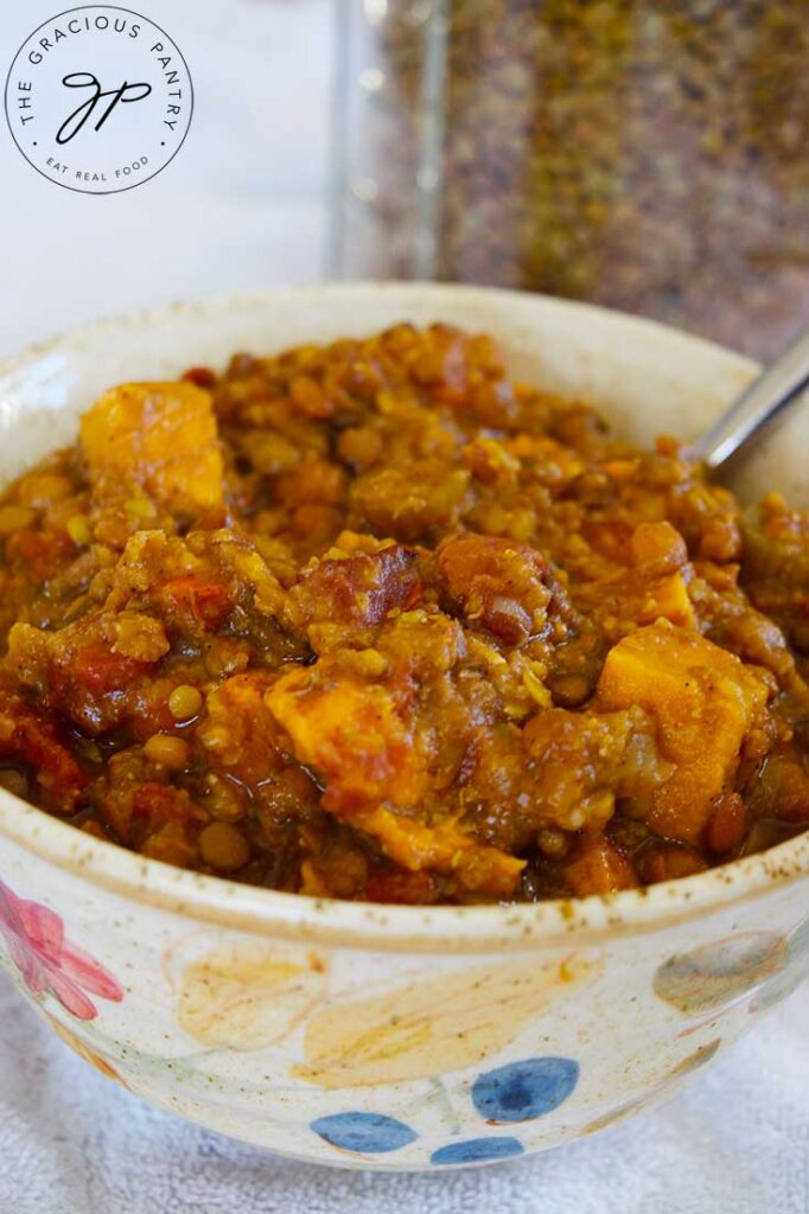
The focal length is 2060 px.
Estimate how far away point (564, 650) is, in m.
0.308
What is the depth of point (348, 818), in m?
0.278
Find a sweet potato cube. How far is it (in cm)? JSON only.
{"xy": [686, 715], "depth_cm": 29.5}
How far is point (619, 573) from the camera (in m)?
0.329
